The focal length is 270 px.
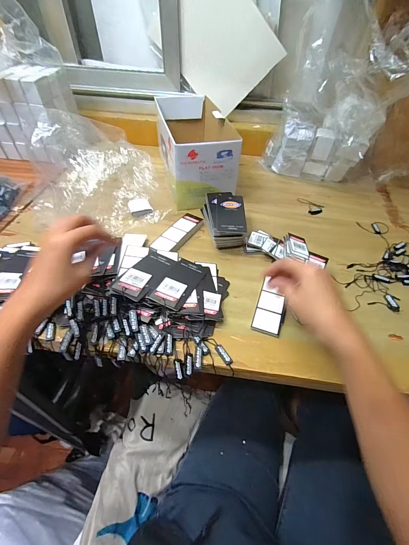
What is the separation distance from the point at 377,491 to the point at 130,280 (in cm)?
35.3

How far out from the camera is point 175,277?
0.41 m

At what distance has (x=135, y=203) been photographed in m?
0.56

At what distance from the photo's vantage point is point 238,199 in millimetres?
505

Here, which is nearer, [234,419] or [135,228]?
[234,419]

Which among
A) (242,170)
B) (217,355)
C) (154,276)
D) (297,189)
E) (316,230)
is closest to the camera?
(217,355)

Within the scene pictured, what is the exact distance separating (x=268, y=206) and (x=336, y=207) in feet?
0.49

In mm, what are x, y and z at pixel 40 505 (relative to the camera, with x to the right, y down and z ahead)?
(-422, 601, 699)

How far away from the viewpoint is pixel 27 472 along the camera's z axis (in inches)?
39.31

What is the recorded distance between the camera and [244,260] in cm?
46.6

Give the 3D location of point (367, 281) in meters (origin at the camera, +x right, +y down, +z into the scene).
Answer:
(0.265, 0.015, 0.439)

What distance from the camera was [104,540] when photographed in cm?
38.2

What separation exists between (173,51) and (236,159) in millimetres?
397

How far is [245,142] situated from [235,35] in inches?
8.78

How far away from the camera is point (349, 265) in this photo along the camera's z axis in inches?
18.19

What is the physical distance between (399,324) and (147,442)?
1.400 feet

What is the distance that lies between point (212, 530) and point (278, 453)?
0.622ft

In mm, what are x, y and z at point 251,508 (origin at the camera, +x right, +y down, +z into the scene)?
(66, 331, 380)

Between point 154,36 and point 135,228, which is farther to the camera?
point 154,36

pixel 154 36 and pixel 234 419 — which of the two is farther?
pixel 154 36

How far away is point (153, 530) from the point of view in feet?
1.18

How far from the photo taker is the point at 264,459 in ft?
1.45

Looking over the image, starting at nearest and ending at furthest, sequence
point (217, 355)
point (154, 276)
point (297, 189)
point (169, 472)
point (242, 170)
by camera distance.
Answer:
1. point (217, 355)
2. point (154, 276)
3. point (169, 472)
4. point (297, 189)
5. point (242, 170)
